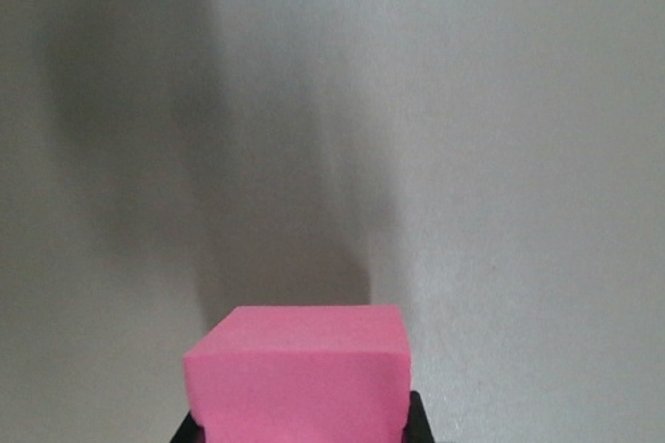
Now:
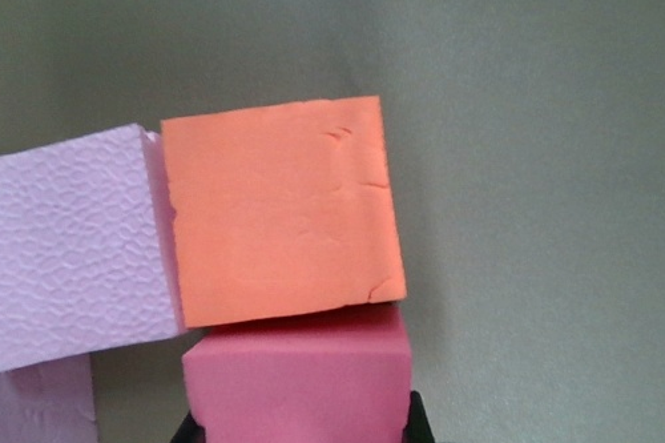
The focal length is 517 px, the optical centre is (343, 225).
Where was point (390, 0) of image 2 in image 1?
out of view
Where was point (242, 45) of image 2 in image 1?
out of view
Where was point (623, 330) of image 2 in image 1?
out of view
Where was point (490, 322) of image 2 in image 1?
out of view
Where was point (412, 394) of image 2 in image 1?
on the gripper
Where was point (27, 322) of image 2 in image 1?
out of view
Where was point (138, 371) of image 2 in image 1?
out of view
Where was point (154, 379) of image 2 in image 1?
out of view
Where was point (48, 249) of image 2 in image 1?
out of view
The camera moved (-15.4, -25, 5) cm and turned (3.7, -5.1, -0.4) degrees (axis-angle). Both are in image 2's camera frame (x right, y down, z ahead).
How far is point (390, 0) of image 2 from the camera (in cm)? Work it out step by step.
Same point in image 1: out of view, so can't triangulate
Depth ≈ 20.4 cm
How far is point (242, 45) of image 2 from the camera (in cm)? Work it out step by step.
Same point in image 1: out of view, so can't triangulate
Depth ≈ 20.8 cm
